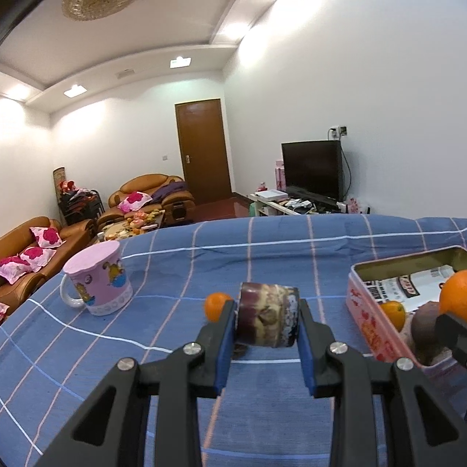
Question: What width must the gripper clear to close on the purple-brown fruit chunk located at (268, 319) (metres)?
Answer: 0.028 metres

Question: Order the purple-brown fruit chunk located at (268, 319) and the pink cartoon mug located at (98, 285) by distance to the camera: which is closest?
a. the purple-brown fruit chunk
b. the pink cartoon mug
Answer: a

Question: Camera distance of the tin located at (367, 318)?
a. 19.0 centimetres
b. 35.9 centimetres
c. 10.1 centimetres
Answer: a

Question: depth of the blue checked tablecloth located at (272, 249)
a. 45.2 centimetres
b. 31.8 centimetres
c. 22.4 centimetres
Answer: b

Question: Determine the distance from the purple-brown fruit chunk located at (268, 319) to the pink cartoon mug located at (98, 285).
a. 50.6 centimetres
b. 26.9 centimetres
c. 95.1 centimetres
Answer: b

